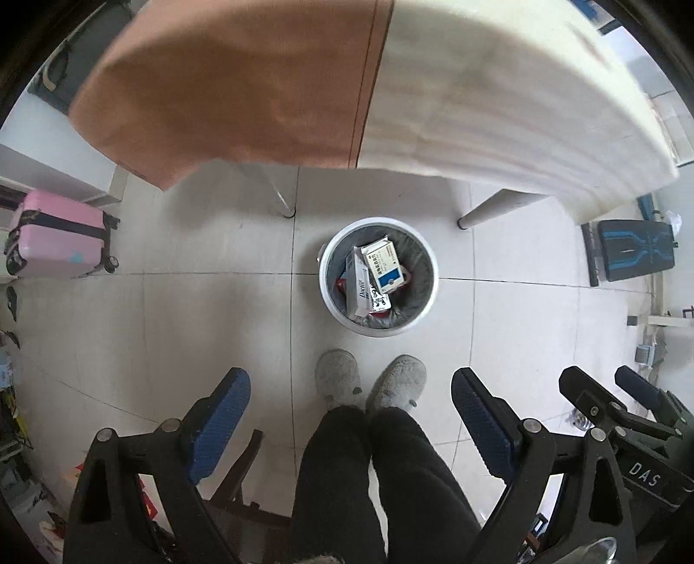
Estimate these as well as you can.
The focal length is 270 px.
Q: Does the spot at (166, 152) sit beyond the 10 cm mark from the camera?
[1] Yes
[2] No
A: [1] Yes
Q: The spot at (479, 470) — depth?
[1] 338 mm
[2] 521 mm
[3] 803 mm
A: [3] 803 mm
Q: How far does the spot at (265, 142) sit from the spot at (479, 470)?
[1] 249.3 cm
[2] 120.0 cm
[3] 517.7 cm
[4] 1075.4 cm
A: [2] 120.0 cm
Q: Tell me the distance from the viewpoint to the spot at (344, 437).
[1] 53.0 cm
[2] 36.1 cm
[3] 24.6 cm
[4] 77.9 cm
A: [1] 53.0 cm
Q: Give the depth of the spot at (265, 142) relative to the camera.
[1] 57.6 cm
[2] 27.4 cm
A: [2] 27.4 cm
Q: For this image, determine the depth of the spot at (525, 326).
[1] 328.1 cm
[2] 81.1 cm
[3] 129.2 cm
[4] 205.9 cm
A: [2] 81.1 cm
